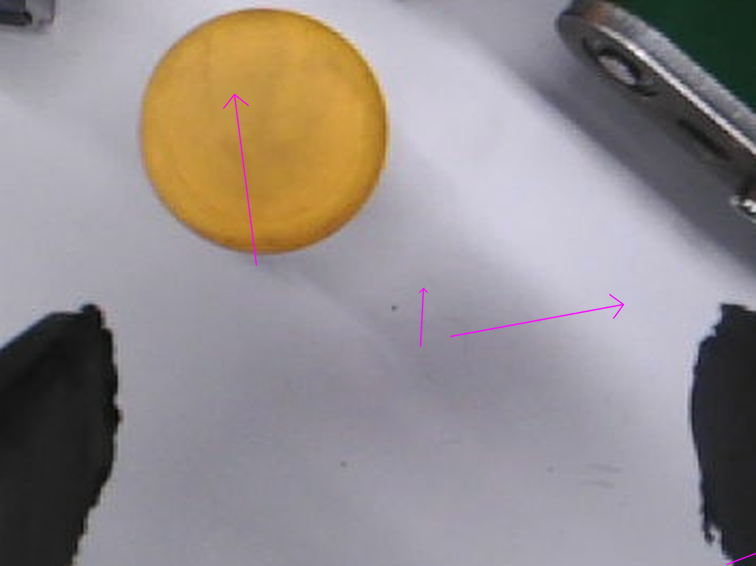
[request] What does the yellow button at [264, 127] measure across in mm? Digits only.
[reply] 38
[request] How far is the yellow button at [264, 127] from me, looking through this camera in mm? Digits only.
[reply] 160
